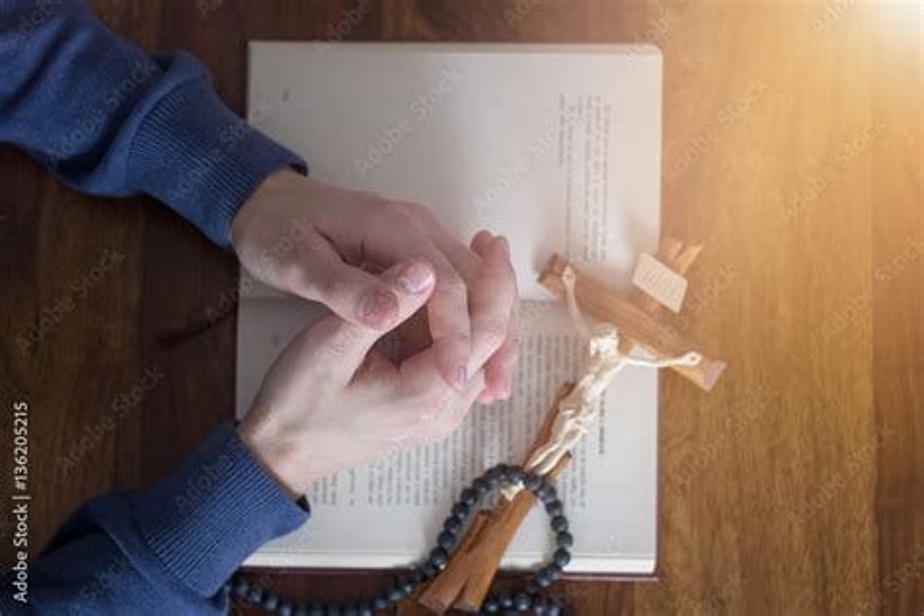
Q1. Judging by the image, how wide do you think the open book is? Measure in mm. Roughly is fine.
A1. roughly 217 mm

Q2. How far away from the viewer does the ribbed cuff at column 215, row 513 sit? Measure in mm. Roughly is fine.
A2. roughly 670 mm

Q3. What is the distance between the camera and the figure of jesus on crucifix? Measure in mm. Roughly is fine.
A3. roughly 728 mm

